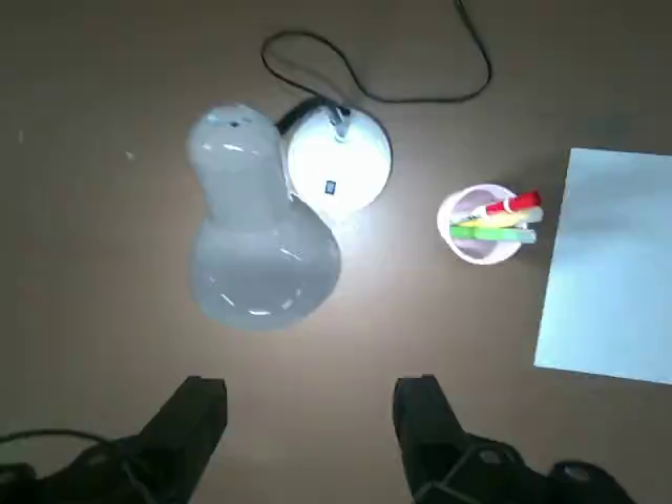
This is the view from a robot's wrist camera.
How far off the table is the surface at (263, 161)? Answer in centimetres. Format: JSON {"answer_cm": 33.9}
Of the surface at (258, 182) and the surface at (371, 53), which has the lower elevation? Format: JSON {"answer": "surface at (371, 53)"}
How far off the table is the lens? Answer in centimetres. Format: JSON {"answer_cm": 55.9}
